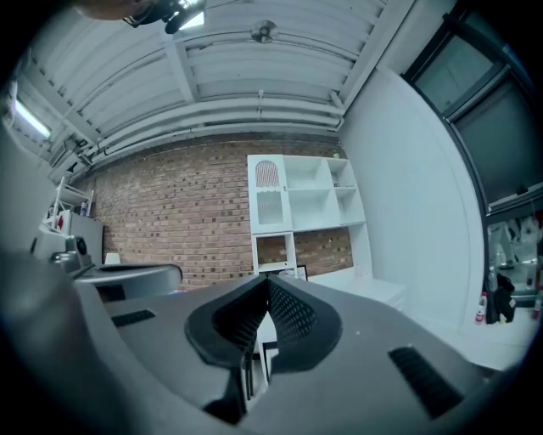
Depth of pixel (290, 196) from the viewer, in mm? roughly 1119 millimeters
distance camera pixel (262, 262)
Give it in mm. roughly 1136 millimeters
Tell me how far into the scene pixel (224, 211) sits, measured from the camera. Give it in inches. roughly 47.7 inches
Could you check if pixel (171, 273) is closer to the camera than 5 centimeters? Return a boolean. false
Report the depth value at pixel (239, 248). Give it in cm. roughly 114.9 centimeters
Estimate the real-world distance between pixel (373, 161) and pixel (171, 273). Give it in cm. roughly 163.9 centimeters
